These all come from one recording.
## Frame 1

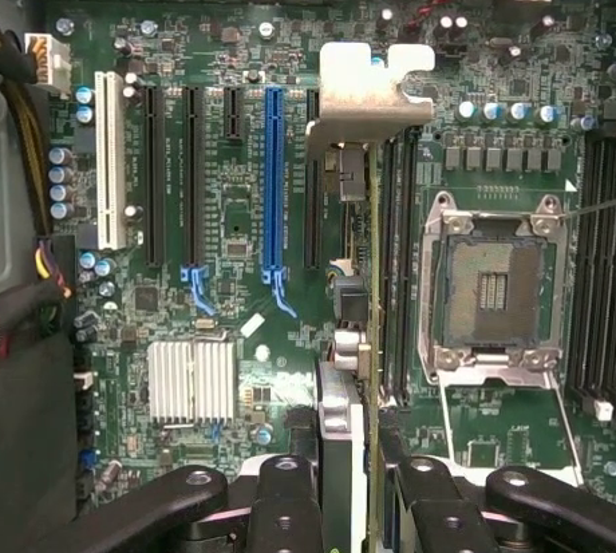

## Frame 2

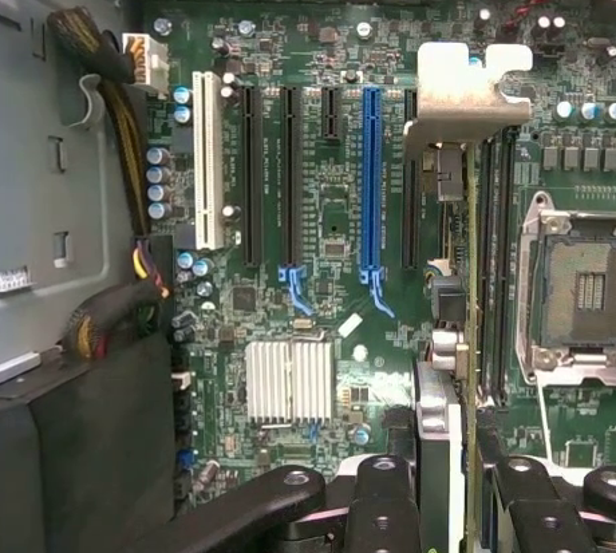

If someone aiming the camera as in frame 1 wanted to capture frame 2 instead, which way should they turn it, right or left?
Left
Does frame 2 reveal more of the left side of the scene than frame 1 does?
Yes
